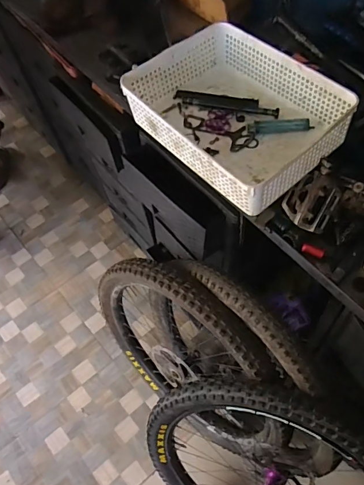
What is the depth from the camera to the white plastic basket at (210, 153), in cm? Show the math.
Edge pixels: (171, 47), (316, 167)
True size parallel to the image plane ≈ 32.0 cm
Apparent size = sqrt((316 - 171)^2 + (167 - 47)^2) = 188 px
Focal length ≈ 400 px
Depth = focal length * true size / apparent size = 400 * 32.0 / 188 = 68.1 cm
